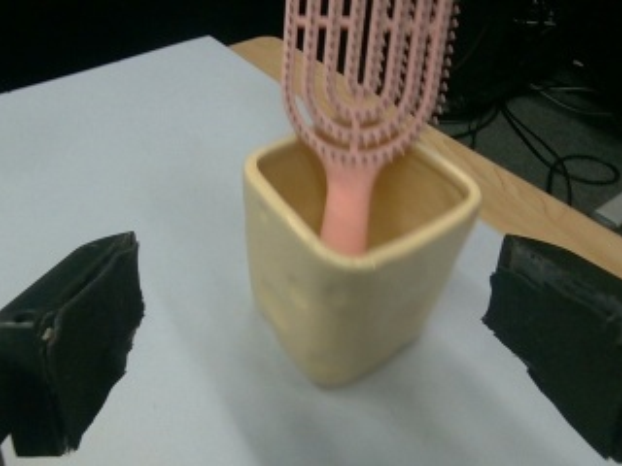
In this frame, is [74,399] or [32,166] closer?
[74,399]

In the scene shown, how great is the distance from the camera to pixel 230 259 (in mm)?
288

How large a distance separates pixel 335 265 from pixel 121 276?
8.8 cm

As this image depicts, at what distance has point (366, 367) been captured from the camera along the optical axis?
225 millimetres

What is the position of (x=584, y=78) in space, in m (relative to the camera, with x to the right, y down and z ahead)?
(1.054, -0.600, 1.740)

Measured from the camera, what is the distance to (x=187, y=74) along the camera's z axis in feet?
1.525

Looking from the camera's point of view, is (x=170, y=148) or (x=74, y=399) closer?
(x=74, y=399)

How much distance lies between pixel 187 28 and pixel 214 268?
433mm

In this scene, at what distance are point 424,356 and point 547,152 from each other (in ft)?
4.812

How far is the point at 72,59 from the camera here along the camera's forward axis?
50.9cm

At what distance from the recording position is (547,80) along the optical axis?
1.794m

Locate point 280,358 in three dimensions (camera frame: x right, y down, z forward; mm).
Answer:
(-18, 72, 241)

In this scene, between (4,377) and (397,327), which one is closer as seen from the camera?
(4,377)

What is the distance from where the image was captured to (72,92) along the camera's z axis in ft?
1.415

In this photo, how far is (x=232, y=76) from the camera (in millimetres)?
466

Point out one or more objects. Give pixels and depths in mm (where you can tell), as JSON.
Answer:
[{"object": "cream square cup", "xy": [358, 282], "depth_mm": 158}, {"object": "pink vented hairbrush", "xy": [366, 78]}]

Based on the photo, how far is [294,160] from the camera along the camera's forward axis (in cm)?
20.9

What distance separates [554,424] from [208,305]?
0.199 meters
